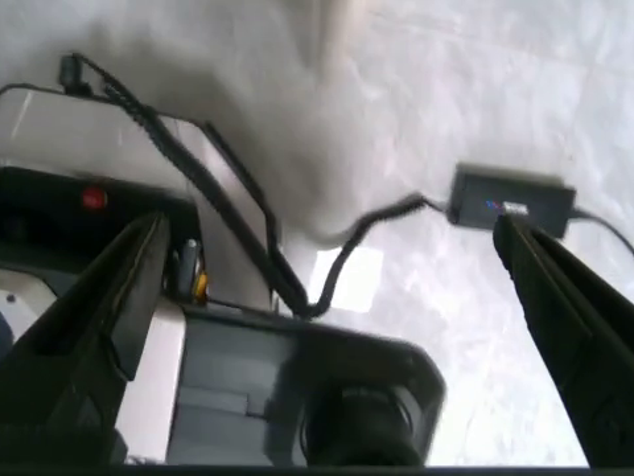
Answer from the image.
(1) Between pixel <525, 139> and pixel <138, 146>, what's closest to the camera?
A: pixel <138, 146>
B: pixel <525, 139>
Solution: A
(2) what is the distance from camera to pixel <316, 168> minus the distance to pixel <32, 123>
A: 1024 mm
B: 257 mm
C: 513 mm
Solution: B
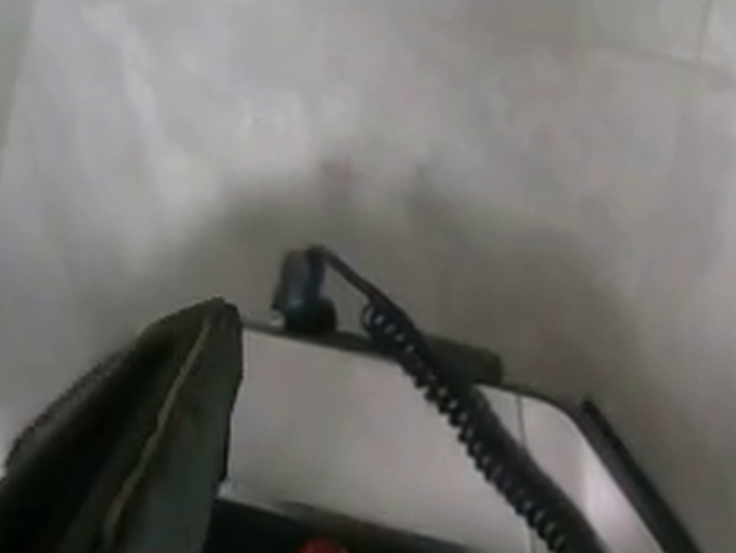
(3) Between pixel <55, 469> and pixel <273, 418>, what's closest to the camera?
A: pixel <55, 469>
B: pixel <273, 418>
Solution: A
(4) what is the distance from camera to pixel <560, 86> minus the distance to pixel <172, 399>
A: 1206 mm
B: 666 mm
C: 368 mm
Solution: B
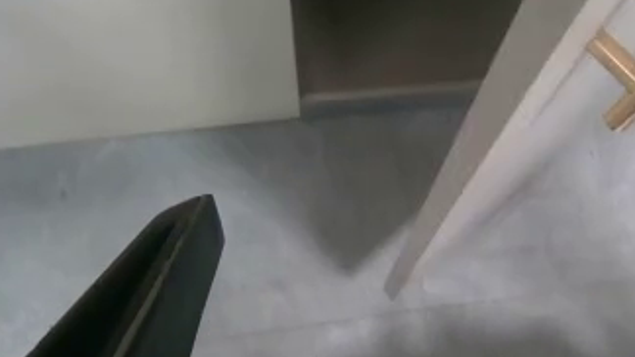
(5) Between pixel <334, 169> and pixel <77, 26>, what's closest to the camera?
A: pixel <334, 169>
B: pixel <77, 26>
Solution: B
